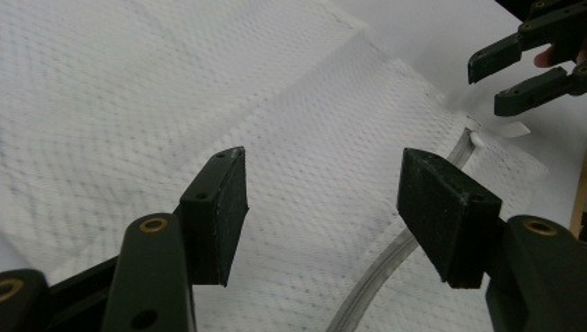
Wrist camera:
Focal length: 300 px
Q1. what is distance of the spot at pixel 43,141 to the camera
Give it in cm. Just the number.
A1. 15.2

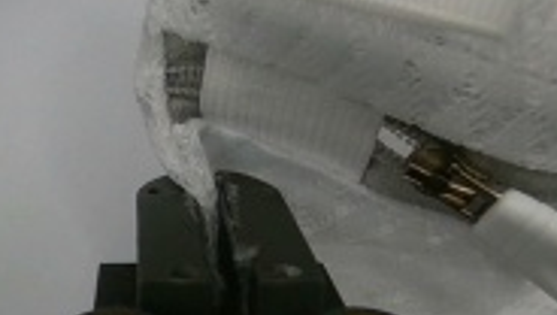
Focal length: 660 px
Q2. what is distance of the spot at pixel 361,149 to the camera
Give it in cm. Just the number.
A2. 11.1

